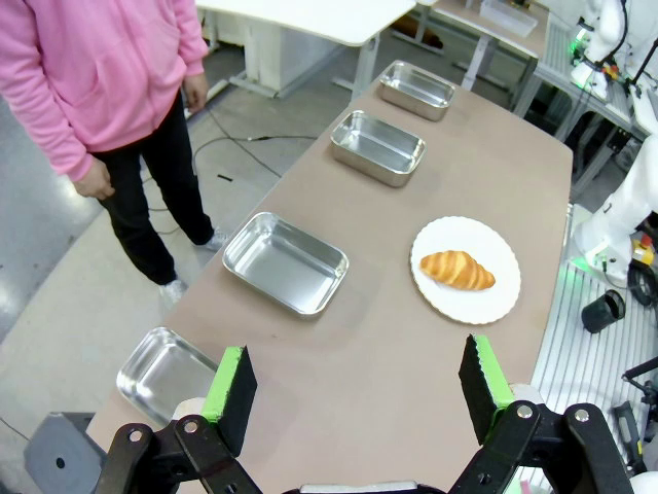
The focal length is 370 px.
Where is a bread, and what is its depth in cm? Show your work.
Pixel: (457, 269)
Opposite edges: (455, 288), (459, 251)
Size in the image = √((459 - 455)² + (288 - 251)²) = 37 px
Real size ≈ 6.6 cm
Distance = focal length · real size / size in the image = 370 · 6.6 / 37 = 66.0 cm
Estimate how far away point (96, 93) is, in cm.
62.0
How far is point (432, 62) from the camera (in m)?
2.561
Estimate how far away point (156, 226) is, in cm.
167.2
